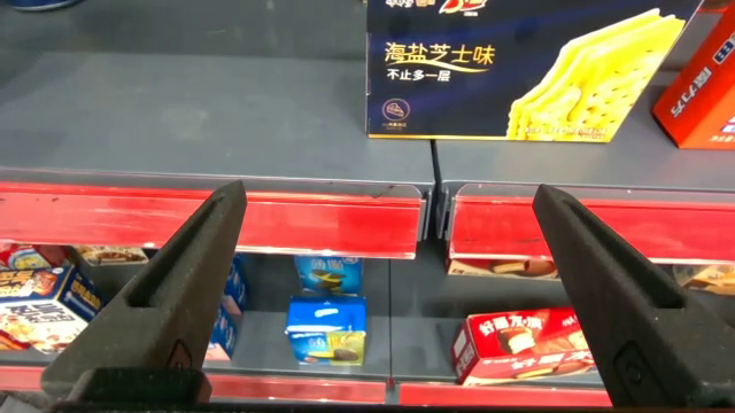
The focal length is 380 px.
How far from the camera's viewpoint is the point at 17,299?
1.439 feet

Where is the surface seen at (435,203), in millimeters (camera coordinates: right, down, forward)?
(44, -1, 232)

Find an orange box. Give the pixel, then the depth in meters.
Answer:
(701, 79), 0.228 meters

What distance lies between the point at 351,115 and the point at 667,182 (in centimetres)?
20.1

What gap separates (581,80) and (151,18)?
0.37 m

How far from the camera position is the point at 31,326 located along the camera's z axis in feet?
1.57

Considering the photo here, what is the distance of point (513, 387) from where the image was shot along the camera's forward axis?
1.689 ft

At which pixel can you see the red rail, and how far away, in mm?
(322, 212), 225 mm

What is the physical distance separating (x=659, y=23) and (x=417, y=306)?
0.48 metres

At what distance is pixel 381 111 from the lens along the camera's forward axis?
0.769 feet

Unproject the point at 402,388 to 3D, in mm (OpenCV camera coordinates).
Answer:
(55, 260, 532)

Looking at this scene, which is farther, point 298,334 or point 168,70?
point 298,334

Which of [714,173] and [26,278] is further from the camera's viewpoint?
[26,278]

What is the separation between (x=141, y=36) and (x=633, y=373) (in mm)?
401

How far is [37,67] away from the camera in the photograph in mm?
300

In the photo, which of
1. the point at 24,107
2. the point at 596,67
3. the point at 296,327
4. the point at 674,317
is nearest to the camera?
the point at 674,317

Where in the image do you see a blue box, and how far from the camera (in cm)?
(504,69), 21.0 cm

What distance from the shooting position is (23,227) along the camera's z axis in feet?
0.78

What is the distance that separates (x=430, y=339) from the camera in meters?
0.56

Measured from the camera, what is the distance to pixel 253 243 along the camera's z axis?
0.24 meters
